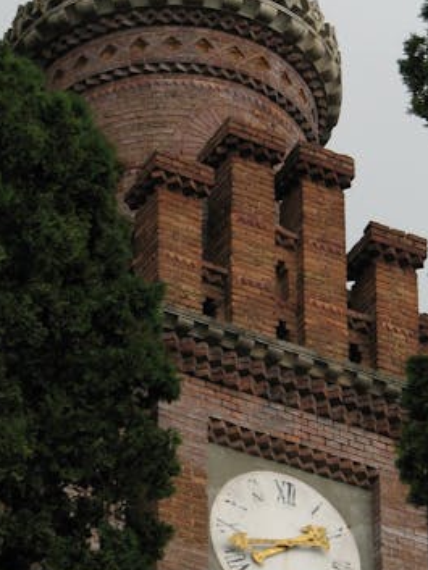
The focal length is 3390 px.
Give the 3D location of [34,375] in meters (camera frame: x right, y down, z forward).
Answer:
(-1.28, 0.65, 24.19)

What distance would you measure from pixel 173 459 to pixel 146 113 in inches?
527

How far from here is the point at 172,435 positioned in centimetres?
2481

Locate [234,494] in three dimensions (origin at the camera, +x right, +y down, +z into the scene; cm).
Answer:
(20, 201, 3240)

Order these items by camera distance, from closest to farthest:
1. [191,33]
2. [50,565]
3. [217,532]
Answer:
[50,565] → [217,532] → [191,33]

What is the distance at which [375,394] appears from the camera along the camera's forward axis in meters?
34.1

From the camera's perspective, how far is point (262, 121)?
3817cm

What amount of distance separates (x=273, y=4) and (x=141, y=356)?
14.5m

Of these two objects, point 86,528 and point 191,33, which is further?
point 191,33

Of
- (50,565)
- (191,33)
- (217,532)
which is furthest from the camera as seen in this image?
(191,33)

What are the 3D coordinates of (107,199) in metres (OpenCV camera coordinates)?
(-0.80, -0.64, 25.44)

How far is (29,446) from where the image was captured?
23.6 metres

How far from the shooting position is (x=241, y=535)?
105 feet

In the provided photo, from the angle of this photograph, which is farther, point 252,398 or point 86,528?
point 252,398

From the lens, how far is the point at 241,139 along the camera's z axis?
3530cm

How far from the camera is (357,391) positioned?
34036 mm

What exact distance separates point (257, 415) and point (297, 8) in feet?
23.5

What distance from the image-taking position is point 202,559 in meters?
31.5

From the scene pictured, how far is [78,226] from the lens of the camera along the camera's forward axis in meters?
24.8

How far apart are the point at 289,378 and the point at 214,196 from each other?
8.44 feet

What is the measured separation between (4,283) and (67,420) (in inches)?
46.3

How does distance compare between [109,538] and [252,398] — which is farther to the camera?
[252,398]

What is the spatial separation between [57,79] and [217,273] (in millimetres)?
4986
